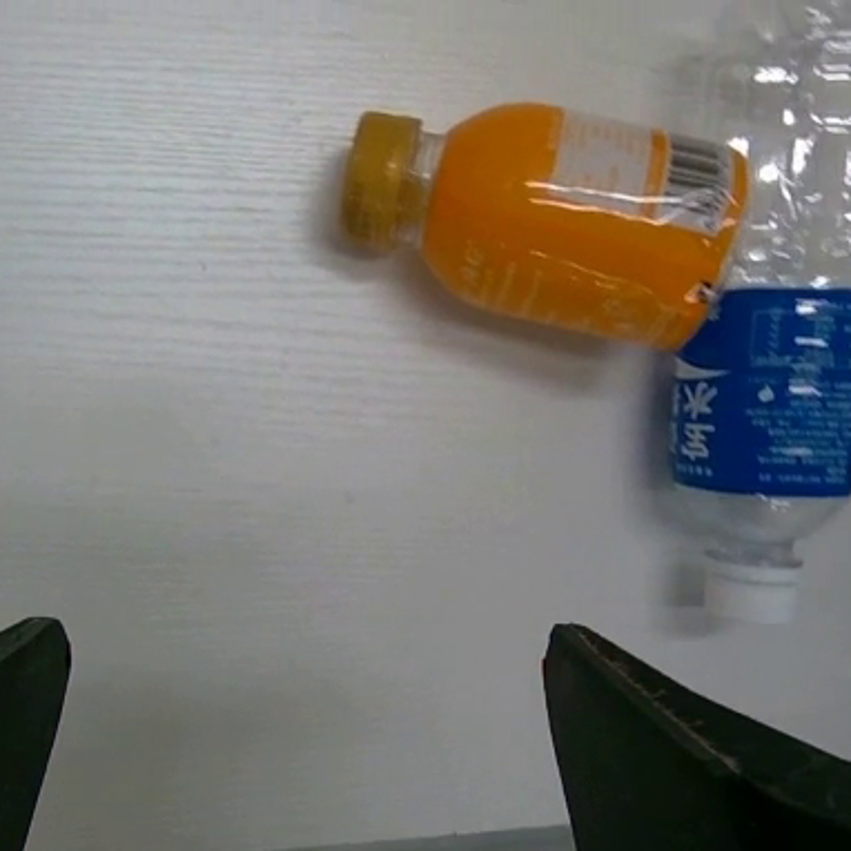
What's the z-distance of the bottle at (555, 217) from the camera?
0.254 metres.
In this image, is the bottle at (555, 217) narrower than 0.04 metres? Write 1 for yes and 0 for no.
0
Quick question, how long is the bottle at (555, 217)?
Probably 0.117 metres.
